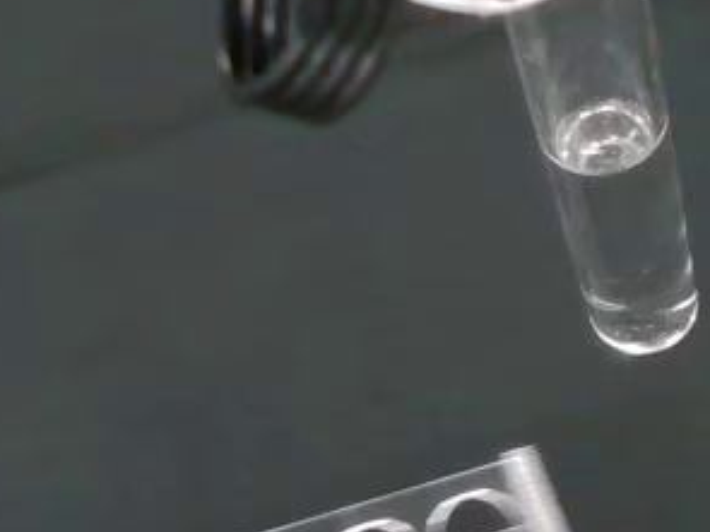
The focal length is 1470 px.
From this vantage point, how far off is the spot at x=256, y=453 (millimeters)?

427 mm

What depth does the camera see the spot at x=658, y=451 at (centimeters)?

40.9 cm

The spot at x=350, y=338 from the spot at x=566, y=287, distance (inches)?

2.6 in

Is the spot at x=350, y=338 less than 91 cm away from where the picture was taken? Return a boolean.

true

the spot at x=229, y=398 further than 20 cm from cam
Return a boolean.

true

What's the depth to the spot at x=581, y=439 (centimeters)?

41.5 cm

